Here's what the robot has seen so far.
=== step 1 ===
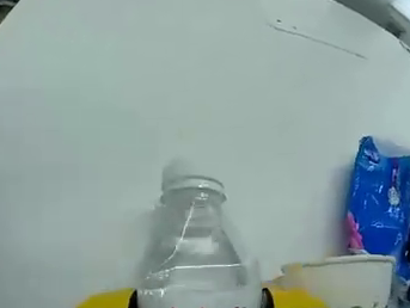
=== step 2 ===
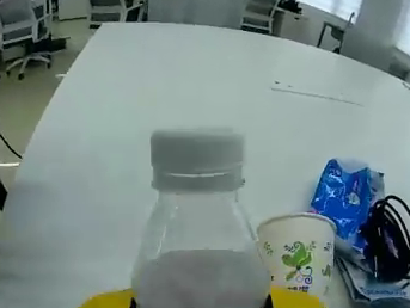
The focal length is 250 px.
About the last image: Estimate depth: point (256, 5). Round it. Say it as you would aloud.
one hundred seventeen inches
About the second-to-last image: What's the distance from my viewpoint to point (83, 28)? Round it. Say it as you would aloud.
eleven inches
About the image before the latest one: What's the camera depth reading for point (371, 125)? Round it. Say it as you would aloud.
twelve inches
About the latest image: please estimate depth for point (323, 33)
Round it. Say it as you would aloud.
one hundred fourteen inches
